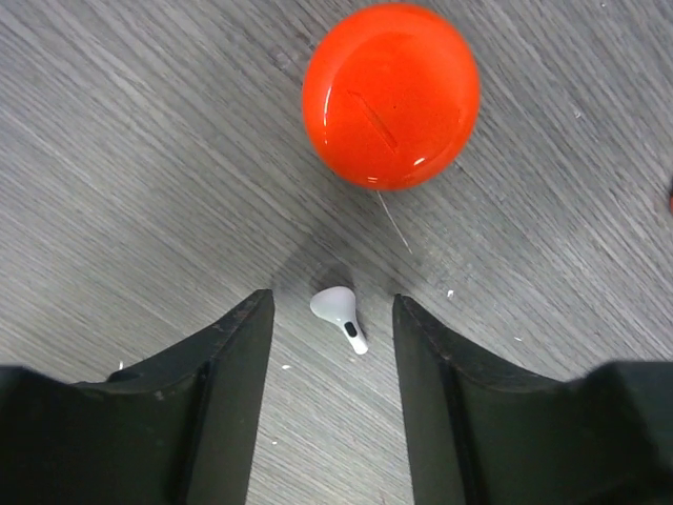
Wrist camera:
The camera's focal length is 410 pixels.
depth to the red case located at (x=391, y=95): 11 centimeters
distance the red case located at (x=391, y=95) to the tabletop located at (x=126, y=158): 9 centimeters
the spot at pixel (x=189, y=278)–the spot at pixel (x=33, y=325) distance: 7 centimeters
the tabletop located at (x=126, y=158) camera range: 13 centimeters
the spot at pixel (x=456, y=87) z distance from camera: 11 centimeters
